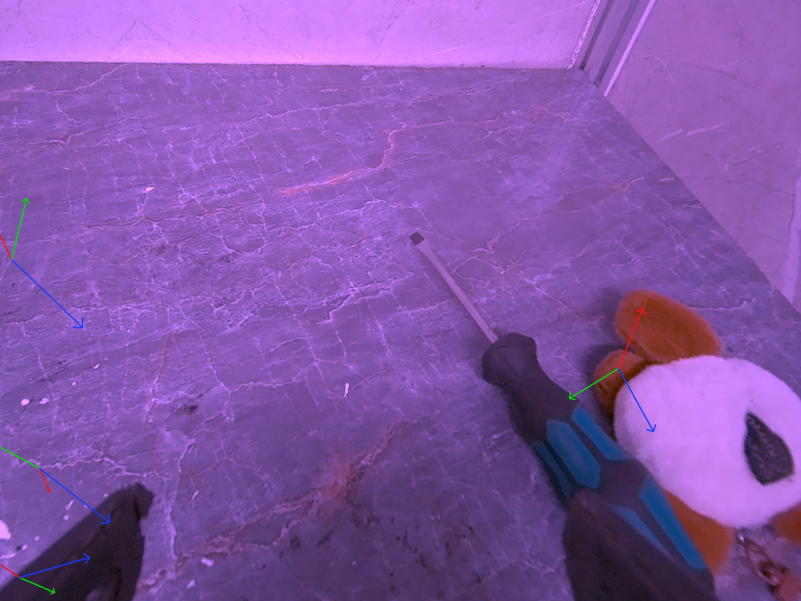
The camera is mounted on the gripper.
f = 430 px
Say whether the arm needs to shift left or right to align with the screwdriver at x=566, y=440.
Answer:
right
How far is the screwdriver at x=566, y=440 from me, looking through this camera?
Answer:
about 6.6 inches
